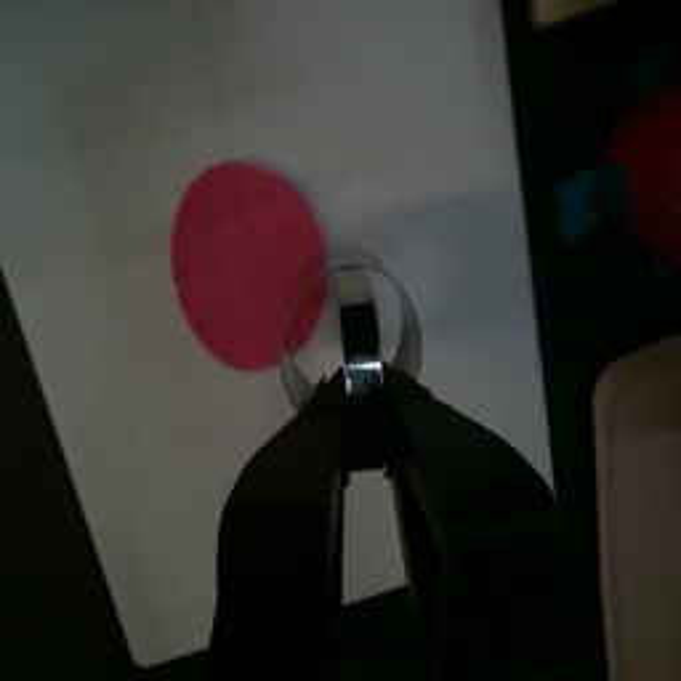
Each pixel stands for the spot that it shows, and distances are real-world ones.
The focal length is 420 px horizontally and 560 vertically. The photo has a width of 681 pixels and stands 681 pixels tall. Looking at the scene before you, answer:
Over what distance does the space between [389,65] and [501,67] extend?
58mm

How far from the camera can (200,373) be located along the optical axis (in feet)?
0.77

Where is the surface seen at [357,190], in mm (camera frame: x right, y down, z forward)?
(11, -60, 221)

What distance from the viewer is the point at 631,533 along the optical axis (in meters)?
0.27

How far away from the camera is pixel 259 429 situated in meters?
0.24

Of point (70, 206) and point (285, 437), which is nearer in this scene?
point (285, 437)

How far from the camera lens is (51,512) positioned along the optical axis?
0.24 metres

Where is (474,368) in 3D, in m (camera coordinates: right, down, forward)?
(0.080, 0.012, 0.242)

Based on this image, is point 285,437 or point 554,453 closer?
point 285,437

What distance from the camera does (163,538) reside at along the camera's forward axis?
25.2 centimetres

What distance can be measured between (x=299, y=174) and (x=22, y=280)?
0.505 ft

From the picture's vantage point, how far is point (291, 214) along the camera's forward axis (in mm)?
220

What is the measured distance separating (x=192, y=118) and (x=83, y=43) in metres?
0.06

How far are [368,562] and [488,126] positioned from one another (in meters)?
0.20

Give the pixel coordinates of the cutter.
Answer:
(360, 317)

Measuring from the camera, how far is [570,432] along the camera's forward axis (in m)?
0.25

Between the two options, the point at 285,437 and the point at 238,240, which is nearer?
the point at 285,437

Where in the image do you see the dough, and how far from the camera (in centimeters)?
(248,259), 22.4 centimeters

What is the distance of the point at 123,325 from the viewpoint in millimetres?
227
